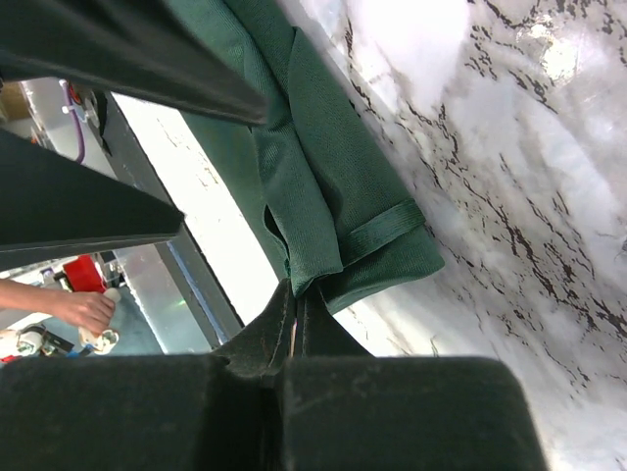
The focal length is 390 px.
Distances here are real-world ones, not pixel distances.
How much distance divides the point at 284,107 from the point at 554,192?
0.09m

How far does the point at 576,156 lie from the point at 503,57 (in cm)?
2.7

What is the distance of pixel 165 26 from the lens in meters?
0.09

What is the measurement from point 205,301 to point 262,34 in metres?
0.31

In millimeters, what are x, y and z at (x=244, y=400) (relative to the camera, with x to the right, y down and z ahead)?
(-9, 19, 46)

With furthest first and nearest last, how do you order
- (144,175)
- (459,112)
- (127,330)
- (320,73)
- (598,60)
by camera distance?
(127,330) > (144,175) > (320,73) > (459,112) > (598,60)

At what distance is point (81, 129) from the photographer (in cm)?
50.2

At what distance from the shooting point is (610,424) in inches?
4.03

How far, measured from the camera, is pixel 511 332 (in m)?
0.12

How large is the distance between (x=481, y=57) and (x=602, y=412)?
0.322ft

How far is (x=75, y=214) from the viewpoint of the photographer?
0.12 meters

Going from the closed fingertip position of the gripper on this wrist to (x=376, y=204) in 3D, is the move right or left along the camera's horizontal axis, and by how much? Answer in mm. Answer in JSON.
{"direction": "right", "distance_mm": 24}

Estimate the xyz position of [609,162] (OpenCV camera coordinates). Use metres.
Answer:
(0.061, -0.015, 0.078)

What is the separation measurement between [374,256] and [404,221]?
0.01 meters

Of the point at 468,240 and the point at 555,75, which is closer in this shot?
the point at 555,75

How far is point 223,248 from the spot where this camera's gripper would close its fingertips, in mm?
144

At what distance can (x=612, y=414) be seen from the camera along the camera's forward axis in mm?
101

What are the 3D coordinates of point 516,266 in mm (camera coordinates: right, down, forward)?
(55, 8, 105)

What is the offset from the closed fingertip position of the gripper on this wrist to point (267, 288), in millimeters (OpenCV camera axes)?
(-25, 13, 97)

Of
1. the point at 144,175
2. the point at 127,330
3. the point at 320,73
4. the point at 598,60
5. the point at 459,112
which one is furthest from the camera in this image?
the point at 127,330

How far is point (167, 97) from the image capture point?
3.39 inches

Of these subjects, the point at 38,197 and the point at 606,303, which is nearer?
the point at 606,303

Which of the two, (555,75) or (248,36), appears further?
(248,36)

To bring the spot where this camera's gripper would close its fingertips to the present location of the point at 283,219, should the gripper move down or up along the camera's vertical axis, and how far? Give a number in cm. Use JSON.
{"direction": "up", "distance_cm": 2.5}

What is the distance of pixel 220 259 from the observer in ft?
0.97

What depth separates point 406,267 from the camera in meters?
0.12

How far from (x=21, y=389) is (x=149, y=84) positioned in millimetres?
68
